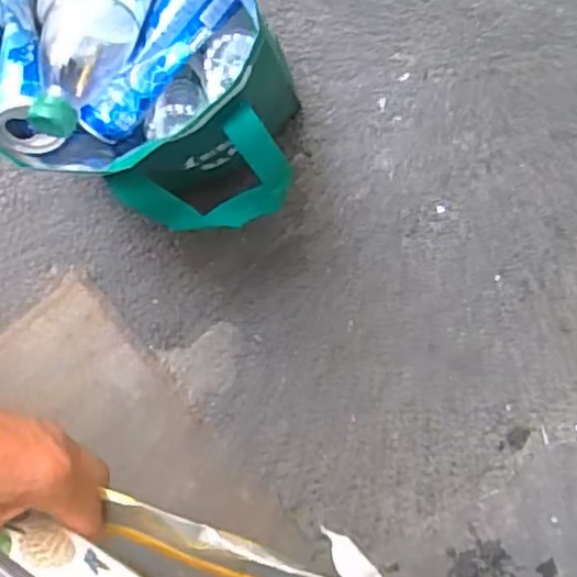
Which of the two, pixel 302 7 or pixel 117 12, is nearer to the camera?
pixel 117 12

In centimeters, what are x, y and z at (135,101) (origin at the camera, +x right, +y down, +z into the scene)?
(-12.6, -15.4, 60.5)

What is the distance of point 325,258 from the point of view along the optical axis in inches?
32.04

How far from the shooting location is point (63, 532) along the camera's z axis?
1.303 ft

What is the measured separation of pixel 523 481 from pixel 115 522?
50.3 cm

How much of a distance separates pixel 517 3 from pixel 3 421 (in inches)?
27.63

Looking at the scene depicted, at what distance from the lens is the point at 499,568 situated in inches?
30.62

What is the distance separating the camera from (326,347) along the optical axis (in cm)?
80.4

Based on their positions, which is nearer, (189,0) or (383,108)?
(189,0)

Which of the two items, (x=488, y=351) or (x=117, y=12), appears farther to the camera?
(x=488, y=351)

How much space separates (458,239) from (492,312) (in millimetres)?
88

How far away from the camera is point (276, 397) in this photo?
0.801 metres

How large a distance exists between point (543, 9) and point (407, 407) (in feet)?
1.533

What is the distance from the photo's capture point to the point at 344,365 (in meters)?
0.800

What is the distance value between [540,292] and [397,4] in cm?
36.1

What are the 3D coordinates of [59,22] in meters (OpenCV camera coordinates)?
(-0.170, -0.198, 0.546)

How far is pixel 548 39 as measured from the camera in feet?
2.620

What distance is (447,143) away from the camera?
0.812 meters

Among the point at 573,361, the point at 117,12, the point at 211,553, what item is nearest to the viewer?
the point at 211,553

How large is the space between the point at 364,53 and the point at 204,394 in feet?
1.365

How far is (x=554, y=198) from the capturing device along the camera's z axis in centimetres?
80.5

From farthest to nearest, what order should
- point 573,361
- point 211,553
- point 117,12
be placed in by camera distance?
point 573,361, point 117,12, point 211,553

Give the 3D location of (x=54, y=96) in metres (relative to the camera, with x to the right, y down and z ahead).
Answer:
(-0.167, -0.137, 0.526)
